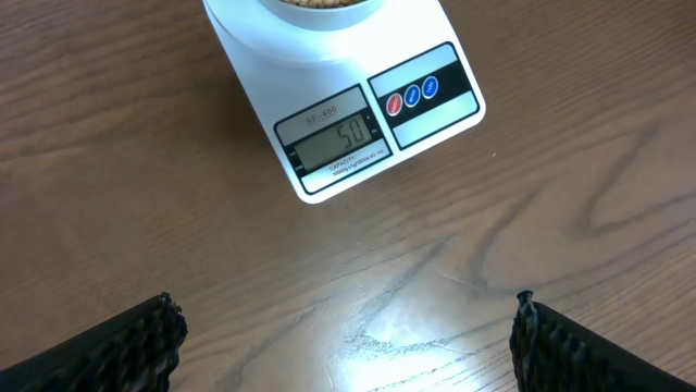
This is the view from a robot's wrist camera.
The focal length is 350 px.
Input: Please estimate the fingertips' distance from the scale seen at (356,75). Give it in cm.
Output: 19.2 centimeters
